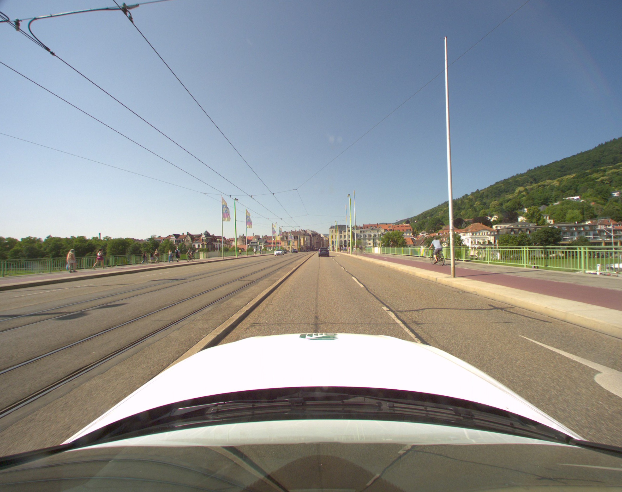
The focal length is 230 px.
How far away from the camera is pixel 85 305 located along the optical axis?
639 cm

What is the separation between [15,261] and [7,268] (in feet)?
1.89

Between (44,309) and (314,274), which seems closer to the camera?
(44,309)

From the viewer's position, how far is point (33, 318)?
17.2 feet

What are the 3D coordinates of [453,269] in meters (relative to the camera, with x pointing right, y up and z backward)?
(6.92, -1.24, -11.67)

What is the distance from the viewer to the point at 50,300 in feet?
24.9

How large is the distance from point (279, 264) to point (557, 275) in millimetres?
16799

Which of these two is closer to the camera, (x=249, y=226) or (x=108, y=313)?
(x=108, y=313)

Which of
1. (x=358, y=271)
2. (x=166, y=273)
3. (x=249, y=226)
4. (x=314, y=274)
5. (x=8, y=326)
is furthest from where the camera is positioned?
(x=249, y=226)

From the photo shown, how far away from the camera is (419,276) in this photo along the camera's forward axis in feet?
37.3

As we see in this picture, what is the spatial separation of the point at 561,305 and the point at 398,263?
460 inches

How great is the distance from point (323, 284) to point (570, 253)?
10.1m

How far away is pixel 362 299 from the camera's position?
655 cm

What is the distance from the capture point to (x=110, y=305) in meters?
6.17

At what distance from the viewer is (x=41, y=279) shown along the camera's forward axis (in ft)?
43.7

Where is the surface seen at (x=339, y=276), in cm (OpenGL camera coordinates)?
(123, -158, -1171)

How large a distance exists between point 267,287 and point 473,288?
6878 mm

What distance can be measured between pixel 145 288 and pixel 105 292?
1135mm

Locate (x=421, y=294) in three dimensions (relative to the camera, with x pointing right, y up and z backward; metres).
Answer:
(3.28, -1.52, -7.17)

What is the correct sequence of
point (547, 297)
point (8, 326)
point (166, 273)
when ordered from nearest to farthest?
1. point (8, 326)
2. point (547, 297)
3. point (166, 273)

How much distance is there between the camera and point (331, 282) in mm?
9744

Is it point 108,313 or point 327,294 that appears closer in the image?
point 108,313

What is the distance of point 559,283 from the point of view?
23.1 ft
